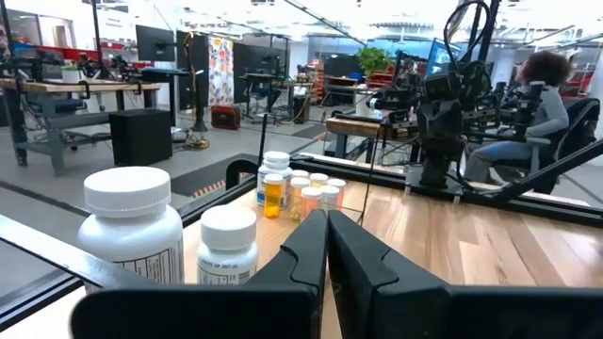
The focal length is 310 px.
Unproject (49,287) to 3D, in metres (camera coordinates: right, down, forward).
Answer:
(-0.288, 0.132, 0.342)

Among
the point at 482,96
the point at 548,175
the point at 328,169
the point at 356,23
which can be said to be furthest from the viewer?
the point at 356,23

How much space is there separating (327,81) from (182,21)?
8.091 ft

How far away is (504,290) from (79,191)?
309.5 centimetres

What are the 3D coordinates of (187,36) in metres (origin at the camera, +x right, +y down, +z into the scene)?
(-1.642, -1.912, 4.273)

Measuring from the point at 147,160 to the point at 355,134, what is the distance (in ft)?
8.06

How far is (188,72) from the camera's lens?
13.627ft

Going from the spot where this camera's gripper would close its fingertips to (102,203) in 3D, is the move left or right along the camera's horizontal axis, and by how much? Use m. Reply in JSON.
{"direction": "left", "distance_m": 0.143}

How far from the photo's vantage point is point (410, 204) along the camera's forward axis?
2.185ft

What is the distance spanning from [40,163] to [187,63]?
212.9 cm

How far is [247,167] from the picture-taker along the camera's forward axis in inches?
27.71

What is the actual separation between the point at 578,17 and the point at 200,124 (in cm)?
513.7

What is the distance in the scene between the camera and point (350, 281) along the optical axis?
0.07m

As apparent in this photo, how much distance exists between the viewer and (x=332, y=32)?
482.9 cm

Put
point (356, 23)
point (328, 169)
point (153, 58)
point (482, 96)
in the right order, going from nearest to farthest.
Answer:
point (482, 96)
point (328, 169)
point (153, 58)
point (356, 23)

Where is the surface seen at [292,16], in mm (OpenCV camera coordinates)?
(-175, -2505, 4894)

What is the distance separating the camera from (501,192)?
672 millimetres

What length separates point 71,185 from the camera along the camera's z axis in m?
2.58

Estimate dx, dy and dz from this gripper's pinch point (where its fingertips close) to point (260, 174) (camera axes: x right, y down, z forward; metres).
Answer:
(-0.077, -0.014, 0.368)

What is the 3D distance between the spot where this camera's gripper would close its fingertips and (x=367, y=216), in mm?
508

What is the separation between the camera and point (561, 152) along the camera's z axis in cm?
144.9

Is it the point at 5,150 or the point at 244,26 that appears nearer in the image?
the point at 5,150

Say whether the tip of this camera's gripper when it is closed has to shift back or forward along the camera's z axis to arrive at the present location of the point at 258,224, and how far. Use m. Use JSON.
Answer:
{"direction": "forward", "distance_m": 0.336}

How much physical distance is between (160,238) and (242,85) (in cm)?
546.6

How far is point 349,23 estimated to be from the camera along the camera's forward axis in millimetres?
4681

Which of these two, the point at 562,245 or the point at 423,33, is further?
the point at 423,33

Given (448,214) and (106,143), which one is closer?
(448,214)
